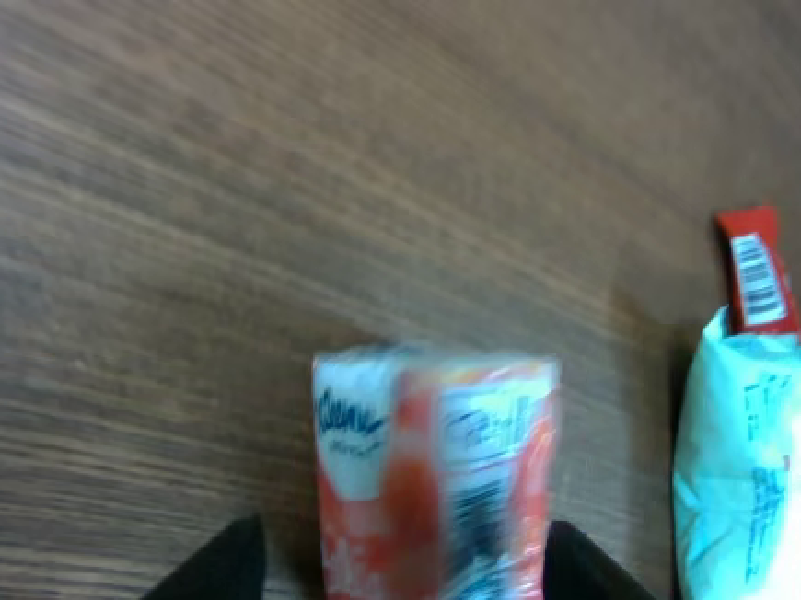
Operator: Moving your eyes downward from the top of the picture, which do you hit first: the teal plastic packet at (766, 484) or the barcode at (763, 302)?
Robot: The barcode.
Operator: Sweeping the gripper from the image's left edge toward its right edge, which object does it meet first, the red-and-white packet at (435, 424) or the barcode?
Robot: The red-and-white packet.
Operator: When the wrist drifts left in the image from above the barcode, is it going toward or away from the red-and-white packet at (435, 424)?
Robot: Toward.
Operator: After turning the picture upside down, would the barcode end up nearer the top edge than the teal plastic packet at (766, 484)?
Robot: No.
